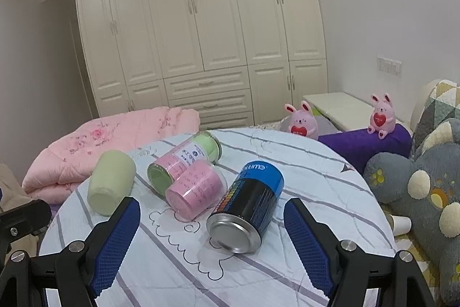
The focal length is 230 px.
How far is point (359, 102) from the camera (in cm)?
136.8
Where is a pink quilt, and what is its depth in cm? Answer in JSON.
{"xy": [61, 166], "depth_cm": 92.7}
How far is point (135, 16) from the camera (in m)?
1.83
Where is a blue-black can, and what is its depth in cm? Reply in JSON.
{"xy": [238, 224], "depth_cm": 21.7}
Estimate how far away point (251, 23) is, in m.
1.82
